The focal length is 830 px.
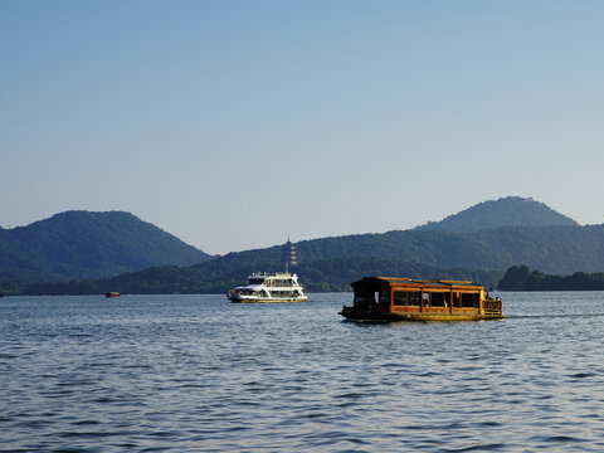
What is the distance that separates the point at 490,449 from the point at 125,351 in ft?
130

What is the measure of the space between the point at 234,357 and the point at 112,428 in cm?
2437

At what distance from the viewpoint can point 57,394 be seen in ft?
111

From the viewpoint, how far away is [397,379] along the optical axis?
36.6 m

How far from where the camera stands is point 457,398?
30159 millimetres

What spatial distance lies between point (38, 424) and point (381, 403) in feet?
37.2

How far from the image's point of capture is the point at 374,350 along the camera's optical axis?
53407 mm

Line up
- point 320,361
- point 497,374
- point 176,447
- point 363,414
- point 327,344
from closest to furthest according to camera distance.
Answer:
1. point 176,447
2. point 363,414
3. point 497,374
4. point 320,361
5. point 327,344

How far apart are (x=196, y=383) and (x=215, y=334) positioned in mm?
40561

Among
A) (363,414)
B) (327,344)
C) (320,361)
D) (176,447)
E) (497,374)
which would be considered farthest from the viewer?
(327,344)

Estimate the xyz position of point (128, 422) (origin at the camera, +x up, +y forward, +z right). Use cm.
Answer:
(-614, 2651, -541)

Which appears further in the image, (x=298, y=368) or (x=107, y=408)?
(x=298, y=368)

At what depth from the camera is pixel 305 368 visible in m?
42.7

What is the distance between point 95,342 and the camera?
221 ft

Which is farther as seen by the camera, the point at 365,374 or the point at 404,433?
the point at 365,374

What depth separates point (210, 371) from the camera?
41.5 meters

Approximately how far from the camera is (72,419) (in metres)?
27.4

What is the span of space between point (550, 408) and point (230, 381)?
14923 millimetres

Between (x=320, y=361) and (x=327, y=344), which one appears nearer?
(x=320, y=361)

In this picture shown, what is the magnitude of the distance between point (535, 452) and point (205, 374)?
22547mm

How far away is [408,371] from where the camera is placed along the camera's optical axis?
39.6m

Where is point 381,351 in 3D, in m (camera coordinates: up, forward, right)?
(-7.90, 52.32, 5.04)

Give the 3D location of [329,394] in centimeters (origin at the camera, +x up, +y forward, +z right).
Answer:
(-647, 3206, 105)
